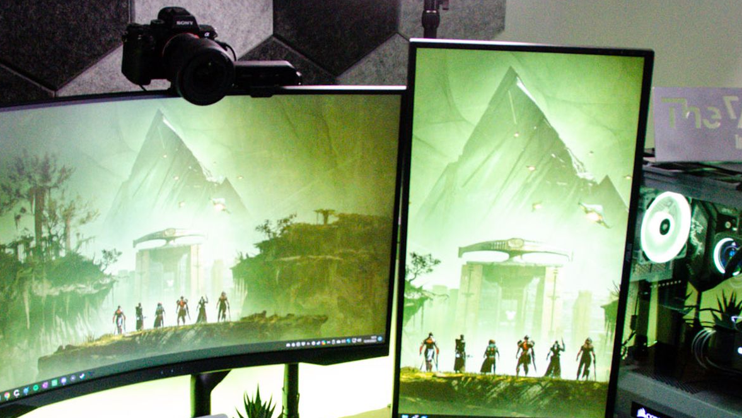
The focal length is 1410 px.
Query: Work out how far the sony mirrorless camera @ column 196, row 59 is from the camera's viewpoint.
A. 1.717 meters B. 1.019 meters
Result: A
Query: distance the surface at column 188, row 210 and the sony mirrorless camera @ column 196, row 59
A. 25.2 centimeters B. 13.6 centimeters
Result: A
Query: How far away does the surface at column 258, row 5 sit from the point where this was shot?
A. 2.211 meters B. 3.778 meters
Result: A
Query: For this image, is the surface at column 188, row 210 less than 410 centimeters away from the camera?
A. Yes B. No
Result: A
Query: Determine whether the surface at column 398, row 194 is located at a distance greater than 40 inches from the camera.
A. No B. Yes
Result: B
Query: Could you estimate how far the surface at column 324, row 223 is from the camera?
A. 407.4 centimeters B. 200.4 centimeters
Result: B
